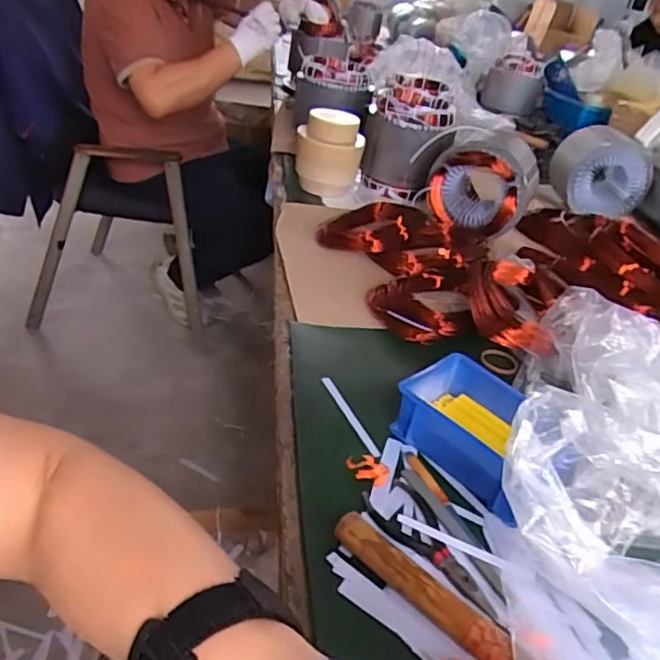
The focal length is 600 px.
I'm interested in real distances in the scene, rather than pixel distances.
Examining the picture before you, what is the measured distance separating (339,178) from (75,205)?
1.086 m

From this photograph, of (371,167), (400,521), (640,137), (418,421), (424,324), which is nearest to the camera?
(400,521)

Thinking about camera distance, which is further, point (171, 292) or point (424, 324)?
point (171, 292)

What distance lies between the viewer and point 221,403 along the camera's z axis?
5.882ft

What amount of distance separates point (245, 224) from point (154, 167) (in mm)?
378

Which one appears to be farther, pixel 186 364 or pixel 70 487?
pixel 186 364

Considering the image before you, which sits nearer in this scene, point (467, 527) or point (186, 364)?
point (467, 527)

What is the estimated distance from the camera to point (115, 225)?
2.303m

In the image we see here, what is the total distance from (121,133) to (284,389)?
4.336 ft

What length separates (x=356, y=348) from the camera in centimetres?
68.9

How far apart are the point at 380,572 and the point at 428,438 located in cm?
14.7

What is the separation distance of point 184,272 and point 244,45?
2.354 feet

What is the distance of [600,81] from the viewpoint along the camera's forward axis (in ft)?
6.570

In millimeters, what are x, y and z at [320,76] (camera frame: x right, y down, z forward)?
(-19, -522, 1231)

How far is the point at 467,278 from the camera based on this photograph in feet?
2.799

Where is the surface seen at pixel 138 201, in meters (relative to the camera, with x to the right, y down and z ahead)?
(-0.557, -0.374, 1.748)

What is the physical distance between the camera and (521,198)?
3.102 ft

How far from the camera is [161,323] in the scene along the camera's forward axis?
7.010ft

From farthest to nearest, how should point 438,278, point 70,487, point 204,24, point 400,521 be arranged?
point 204,24
point 438,278
point 400,521
point 70,487

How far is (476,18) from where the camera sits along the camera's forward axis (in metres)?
2.262

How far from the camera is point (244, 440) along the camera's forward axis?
5.445 ft

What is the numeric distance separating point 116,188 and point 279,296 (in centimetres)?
118.8

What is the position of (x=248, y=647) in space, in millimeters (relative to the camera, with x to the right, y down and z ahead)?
(-30, 117, 221)
